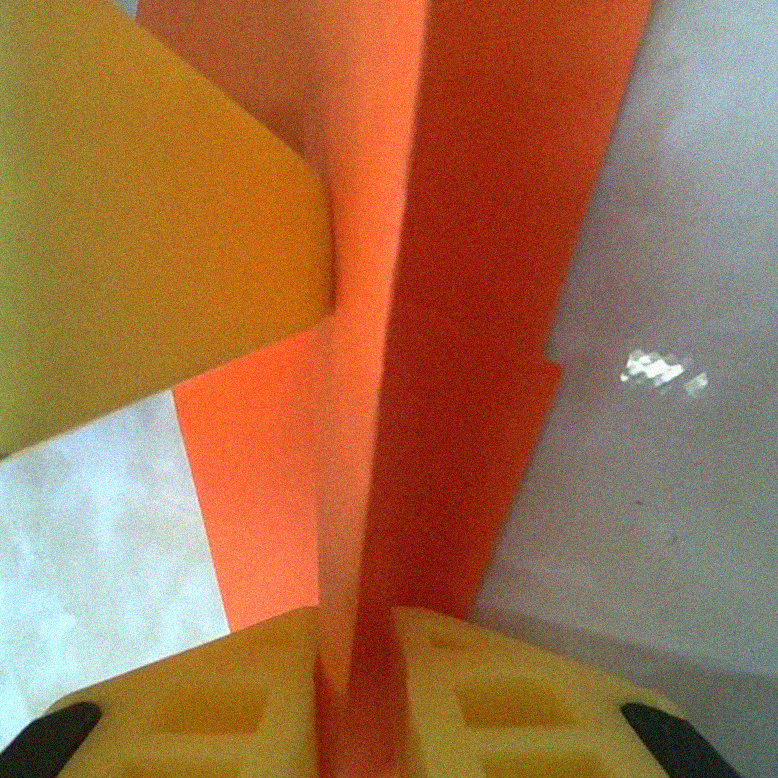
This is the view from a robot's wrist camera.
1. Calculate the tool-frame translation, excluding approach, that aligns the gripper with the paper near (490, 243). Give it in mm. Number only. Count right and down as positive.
(16, -55)
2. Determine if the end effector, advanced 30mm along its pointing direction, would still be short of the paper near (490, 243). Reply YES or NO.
NO
